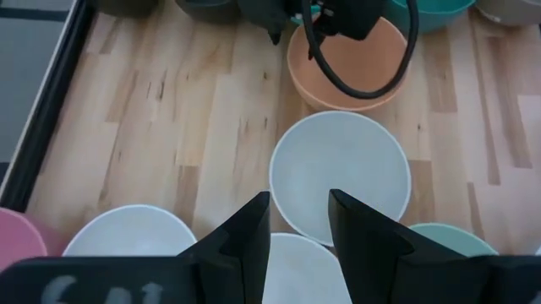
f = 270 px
From the camera, how far is pixel (472,129)? 37.8 cm.
From the camera, how far is pixel (122,55)? 43.3 cm.
From the camera, how far is pixel (188,47)? 43.4 cm.
From the camera, how far is pixel (18,209)? 35.5 cm.
